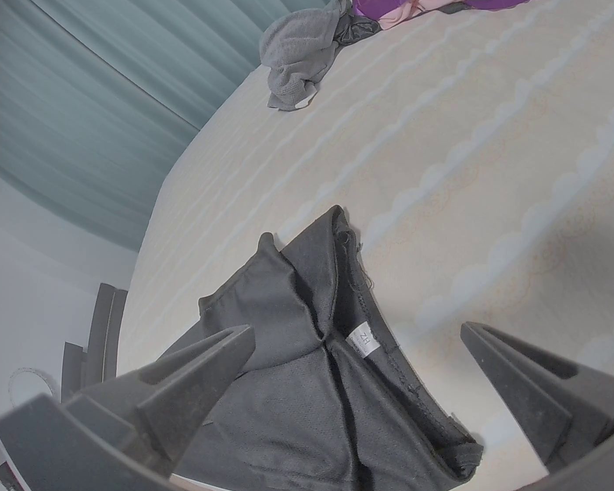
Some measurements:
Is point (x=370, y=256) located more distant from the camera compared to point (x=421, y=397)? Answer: Yes
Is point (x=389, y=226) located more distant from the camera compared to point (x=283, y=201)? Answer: No
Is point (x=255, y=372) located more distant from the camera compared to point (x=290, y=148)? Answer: No
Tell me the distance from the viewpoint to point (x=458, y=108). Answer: Looks like 144 millimeters.
